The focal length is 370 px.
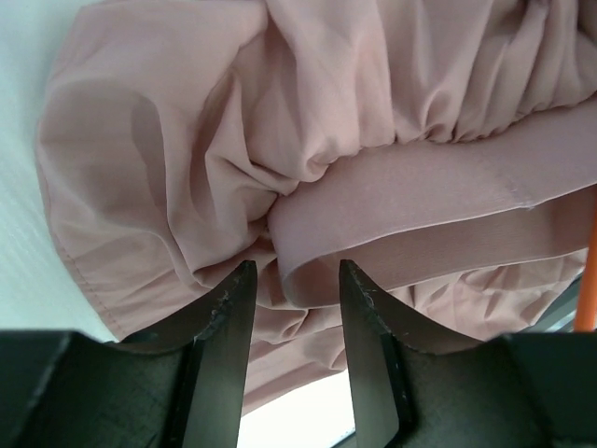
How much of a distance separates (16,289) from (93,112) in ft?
0.321

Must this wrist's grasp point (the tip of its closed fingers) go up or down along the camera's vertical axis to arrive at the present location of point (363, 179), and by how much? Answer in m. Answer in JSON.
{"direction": "up", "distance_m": 0.032}

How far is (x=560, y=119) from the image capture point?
125 mm

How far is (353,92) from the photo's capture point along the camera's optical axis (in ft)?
0.364

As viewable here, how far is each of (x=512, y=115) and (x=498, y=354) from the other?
115 millimetres

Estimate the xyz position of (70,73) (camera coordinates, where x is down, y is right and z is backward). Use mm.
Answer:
(-46, -71, -110)

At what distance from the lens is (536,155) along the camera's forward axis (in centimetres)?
11.9

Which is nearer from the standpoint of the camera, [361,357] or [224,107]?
[361,357]

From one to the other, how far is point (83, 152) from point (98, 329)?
94 mm

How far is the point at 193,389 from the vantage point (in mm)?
62

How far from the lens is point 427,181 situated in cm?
12.1

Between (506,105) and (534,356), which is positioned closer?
(534,356)

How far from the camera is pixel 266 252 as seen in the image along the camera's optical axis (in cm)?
14.8

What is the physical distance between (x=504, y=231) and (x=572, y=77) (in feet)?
0.207

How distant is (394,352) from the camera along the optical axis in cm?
6.5

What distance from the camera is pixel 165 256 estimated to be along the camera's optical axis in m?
0.166

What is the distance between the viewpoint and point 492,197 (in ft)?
0.374

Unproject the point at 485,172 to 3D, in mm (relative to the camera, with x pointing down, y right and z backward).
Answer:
(-17, 61, -120)

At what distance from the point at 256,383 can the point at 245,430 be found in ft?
0.151

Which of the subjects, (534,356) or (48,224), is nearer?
(534,356)

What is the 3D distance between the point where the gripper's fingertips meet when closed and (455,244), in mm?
69

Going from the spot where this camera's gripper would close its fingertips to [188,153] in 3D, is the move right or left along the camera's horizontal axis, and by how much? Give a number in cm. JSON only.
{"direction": "left", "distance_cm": 3.5}

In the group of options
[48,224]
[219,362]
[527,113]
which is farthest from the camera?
[48,224]

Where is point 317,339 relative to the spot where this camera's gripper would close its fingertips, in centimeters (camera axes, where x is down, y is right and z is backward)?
(4.4, 1.0, -3.9)

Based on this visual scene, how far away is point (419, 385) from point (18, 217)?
17.3 cm

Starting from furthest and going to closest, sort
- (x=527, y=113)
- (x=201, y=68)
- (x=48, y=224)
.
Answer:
(x=48, y=224) > (x=527, y=113) > (x=201, y=68)

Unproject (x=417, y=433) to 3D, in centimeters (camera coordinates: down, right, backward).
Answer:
(3.6, 2.0, -6.1)
